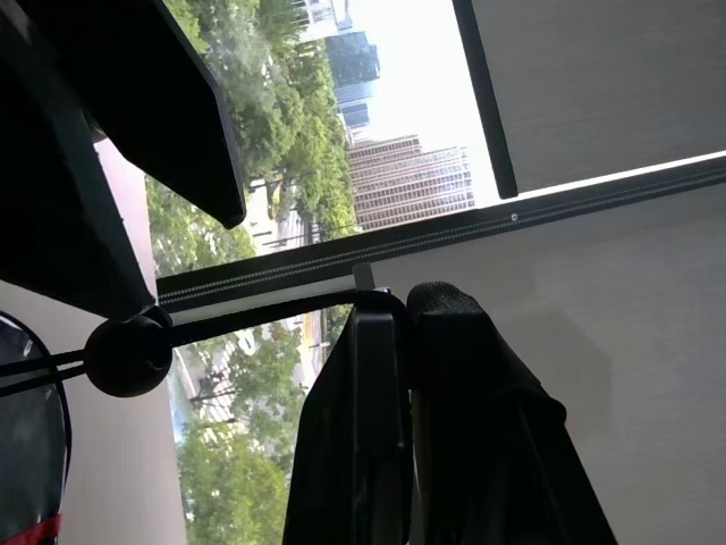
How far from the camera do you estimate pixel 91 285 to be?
0.249 ft

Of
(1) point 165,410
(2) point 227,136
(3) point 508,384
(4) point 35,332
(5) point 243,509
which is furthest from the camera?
(5) point 243,509

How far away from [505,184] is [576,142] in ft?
0.412

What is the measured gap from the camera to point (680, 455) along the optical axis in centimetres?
59.6

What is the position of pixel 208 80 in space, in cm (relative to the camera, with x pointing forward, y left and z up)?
(10.5, 3.5, 4.6)

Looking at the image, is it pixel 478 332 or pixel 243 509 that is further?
pixel 243 509

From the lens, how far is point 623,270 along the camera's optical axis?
2.105ft

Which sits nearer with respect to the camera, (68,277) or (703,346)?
(68,277)

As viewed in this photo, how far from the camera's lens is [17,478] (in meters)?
0.255

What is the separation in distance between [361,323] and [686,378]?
715mm

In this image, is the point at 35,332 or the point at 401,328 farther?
the point at 35,332

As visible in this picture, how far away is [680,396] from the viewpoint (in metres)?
0.609

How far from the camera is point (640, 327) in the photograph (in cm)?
62.6

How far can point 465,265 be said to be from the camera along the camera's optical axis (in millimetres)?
659

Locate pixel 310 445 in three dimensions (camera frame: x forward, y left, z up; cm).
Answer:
(6.0, 0.6, -2.3)

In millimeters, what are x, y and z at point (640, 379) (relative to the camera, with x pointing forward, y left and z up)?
(614, -390, -146)

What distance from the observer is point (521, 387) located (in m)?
0.064

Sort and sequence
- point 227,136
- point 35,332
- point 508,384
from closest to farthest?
1. point 508,384
2. point 227,136
3. point 35,332

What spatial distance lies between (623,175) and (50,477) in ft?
2.470

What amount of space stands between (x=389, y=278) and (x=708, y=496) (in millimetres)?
511

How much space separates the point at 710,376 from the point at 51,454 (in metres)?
0.757

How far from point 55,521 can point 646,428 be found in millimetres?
668

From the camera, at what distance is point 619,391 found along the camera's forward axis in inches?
24.09
